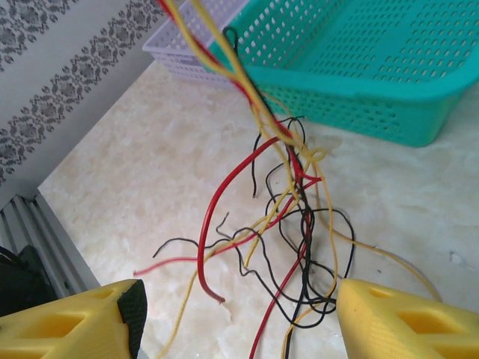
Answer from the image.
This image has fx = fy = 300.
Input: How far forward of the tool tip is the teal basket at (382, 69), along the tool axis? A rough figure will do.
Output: roughly 11 inches
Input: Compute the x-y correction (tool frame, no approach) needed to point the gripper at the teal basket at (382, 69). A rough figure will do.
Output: right by 6 inches, up by 2 inches
